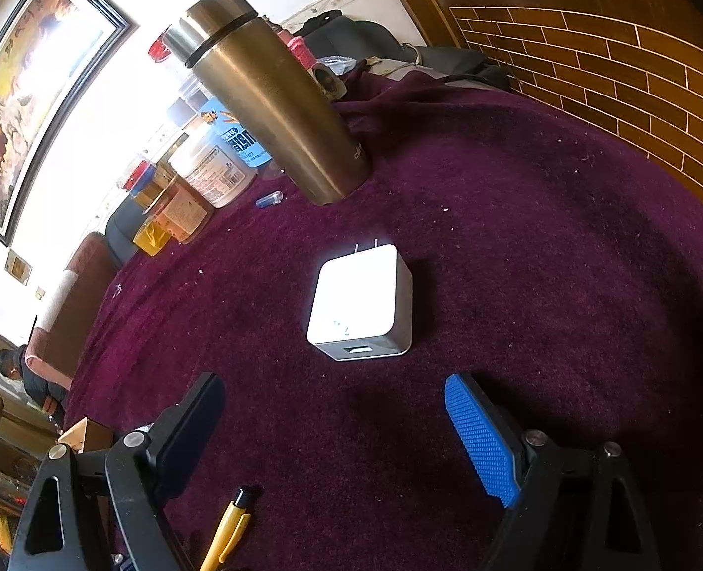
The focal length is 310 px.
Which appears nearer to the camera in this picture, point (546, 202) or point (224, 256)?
point (546, 202)

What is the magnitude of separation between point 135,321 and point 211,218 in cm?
19.5

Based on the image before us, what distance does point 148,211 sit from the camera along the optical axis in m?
0.350

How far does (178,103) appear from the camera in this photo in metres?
0.363

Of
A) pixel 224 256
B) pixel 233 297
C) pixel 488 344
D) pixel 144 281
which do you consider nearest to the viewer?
pixel 488 344

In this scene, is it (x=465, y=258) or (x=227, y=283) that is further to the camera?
(x=227, y=283)

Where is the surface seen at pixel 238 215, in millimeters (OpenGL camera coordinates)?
(-134, 84, -340)

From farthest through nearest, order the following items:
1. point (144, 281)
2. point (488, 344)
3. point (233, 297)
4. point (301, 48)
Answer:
point (144, 281), point (301, 48), point (233, 297), point (488, 344)

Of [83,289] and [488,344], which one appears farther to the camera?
[83,289]

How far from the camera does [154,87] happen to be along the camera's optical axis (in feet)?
3.560

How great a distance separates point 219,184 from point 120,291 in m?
0.397

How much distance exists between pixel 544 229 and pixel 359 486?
0.483ft

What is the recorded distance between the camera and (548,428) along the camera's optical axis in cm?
8.7

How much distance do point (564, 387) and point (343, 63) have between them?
1.221 meters

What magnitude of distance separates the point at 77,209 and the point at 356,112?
205.9 centimetres

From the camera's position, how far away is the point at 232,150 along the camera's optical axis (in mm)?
348

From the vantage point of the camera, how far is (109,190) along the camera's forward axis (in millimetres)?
1352

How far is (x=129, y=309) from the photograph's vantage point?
413 mm

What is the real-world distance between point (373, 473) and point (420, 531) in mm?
34

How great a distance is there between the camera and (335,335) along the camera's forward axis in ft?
0.442

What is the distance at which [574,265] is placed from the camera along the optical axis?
111mm

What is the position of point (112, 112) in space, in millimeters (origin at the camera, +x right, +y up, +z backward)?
(-1262, 950, -1069)

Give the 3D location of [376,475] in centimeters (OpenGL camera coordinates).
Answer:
(1.1, -7.9, -11.1)
